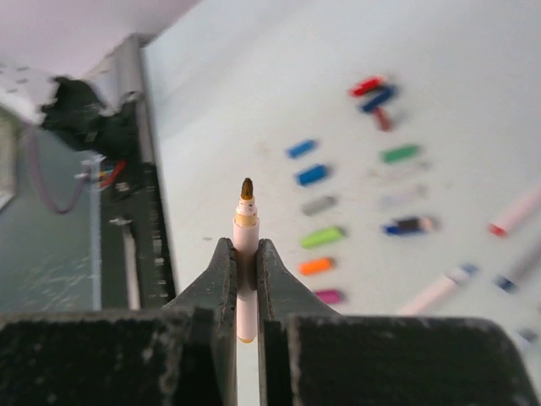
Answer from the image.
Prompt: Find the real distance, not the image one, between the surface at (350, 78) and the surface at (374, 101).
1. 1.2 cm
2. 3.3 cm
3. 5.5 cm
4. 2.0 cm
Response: 3

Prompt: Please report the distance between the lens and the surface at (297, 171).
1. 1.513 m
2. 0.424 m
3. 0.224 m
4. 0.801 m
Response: 2

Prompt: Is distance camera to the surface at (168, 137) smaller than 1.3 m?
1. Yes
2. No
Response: 1

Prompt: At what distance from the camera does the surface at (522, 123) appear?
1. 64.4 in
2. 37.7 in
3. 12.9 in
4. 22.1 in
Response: 3

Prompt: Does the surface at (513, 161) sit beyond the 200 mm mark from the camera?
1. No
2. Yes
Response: 2

